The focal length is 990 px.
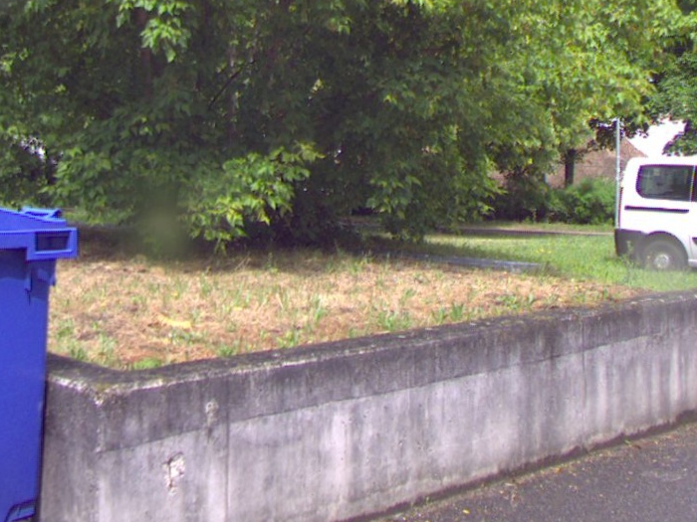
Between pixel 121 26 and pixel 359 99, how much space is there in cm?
213

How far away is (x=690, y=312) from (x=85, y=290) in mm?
3818

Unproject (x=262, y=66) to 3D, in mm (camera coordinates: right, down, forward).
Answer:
(-792, -1717, 8971)

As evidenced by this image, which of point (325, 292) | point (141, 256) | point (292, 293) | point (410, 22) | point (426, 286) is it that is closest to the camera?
point (292, 293)

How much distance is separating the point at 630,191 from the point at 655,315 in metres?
11.1

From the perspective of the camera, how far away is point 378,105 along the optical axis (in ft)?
27.6

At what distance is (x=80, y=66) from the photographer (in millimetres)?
8987

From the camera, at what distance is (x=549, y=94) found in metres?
10.6

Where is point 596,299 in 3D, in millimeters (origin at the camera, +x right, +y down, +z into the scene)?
(1406, 199, 6164)

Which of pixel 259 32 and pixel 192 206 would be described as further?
pixel 259 32

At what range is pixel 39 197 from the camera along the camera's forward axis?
345 cm

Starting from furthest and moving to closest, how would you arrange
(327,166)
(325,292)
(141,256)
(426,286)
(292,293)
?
(327,166) > (141,256) > (426,286) > (325,292) > (292,293)

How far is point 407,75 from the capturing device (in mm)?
7924

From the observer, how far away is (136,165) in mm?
7412

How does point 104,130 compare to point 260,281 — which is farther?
point 104,130

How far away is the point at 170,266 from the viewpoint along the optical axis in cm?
686

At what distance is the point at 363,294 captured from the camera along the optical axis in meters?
5.63

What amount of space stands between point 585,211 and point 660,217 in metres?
15.4

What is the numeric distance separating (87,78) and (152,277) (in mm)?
2458

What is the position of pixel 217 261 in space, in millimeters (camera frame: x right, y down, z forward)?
(-997, 11, 7478)

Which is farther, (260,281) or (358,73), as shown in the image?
(358,73)

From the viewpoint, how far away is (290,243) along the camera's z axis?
9.63 m

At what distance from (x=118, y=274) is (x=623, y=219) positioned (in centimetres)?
1240
